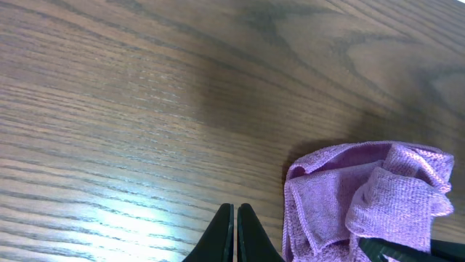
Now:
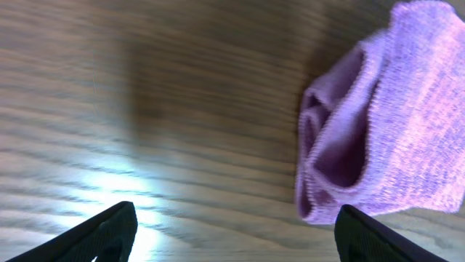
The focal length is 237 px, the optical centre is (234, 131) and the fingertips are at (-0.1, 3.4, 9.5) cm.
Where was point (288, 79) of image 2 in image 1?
[276, 156]
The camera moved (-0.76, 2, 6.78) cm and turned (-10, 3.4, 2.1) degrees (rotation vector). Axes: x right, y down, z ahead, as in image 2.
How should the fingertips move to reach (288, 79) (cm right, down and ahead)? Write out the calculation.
In image 1: (276, 156)
Lens distortion: small
With the camera's turn undone = (276, 156) rotated by (10, -3.4, -2.1) degrees = (262, 113)
Parallax in y = 113 - 79 = 34 px
Pixels from centre = 113 - 131 = -18 px
Depth = (focal length × move down - pixels from centre × move ahead) / parallax = (237 × 2 - (-18) × 6.78) / 34 = (474 - (-122.04)) / 34 = 596.04 / 34 = 17.5 cm
Right of the camera = (x - centre x) × depth / focal length = (288 - 234) × 17.5 / 237 = 4.0 cm
Down from the camera = (y - centre y) × depth / focal length = (79 - 131) × 17.5 / 237 = -3.8 cm
Offset = (right, down, depth) - fingertips = (4.0, -3.8, 17.5) - (-0.1, 3.4, 9.5) = (4.1, -7.2, 8.0) cm
If I closed now, would that point be between the fingertips? no
